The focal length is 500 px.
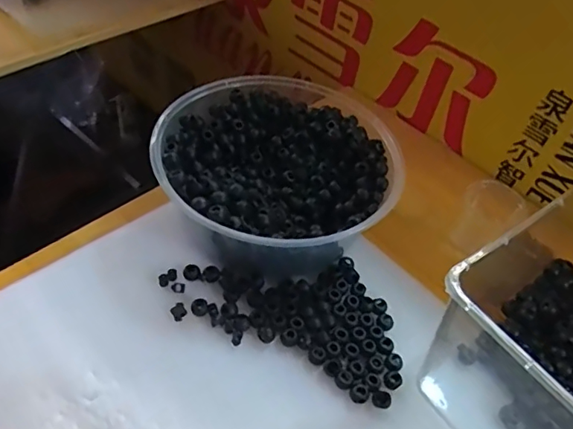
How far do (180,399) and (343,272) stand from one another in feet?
0.655

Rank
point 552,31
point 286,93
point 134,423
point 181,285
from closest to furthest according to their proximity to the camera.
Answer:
point 134,423 → point 181,285 → point 286,93 → point 552,31

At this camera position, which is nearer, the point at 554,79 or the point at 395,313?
the point at 395,313

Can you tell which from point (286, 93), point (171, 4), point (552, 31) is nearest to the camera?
point (286, 93)

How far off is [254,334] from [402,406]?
0.142 meters

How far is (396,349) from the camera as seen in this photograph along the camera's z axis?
46.2 cm

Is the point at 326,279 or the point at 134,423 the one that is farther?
the point at 326,279

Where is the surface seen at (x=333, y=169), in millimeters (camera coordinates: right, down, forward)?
(51, -48, 537)

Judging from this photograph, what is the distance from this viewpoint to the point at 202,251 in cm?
49.6

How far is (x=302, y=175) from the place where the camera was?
53.7cm

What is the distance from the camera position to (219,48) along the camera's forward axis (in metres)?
1.015

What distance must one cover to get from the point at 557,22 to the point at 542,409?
0.764 metres

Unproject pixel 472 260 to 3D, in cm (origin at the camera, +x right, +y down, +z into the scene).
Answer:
(12.9, 3.2, 34.6)

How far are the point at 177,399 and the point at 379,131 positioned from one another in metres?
0.342

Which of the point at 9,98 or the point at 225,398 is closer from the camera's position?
the point at 225,398

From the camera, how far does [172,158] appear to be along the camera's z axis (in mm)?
477

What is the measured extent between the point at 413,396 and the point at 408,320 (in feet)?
0.249

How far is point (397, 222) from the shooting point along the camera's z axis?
597 millimetres

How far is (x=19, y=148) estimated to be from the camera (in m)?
1.119

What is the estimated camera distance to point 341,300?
0.488 meters

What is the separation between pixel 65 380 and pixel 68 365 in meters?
0.013

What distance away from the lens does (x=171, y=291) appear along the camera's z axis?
477 mm

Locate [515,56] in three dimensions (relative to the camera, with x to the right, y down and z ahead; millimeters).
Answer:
(439, -304, 964)
